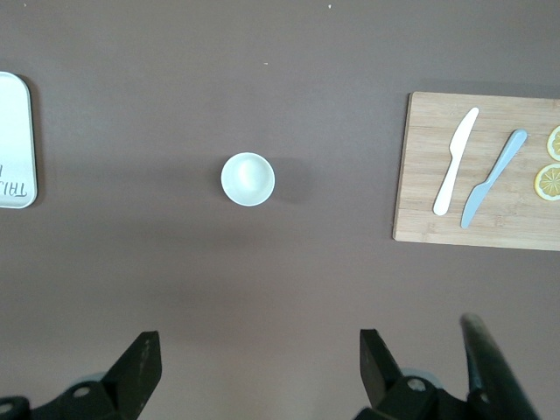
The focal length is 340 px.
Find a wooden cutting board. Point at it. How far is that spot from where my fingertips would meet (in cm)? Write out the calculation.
Where the fingertips would meet: pixel (259, 334), depth ~ 16.4 cm
Wooden cutting board: pixel (512, 218), depth ~ 54.7 cm
Ahead = object depth - fingertip depth = 54.7 - 16.4 = 38.3 cm
Right of the fingertips ~ 38.6 cm
Down from the fingertips ~ -4.9 cm
Straight-line distance = sqrt(ahead**2 + right**2 + down**2) = sqrt(38.3**2 + 38.6**2 + (-4.9)**2) = 54.6 cm
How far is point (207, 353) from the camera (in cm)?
62.5
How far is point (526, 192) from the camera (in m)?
0.538
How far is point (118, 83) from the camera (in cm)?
53.8
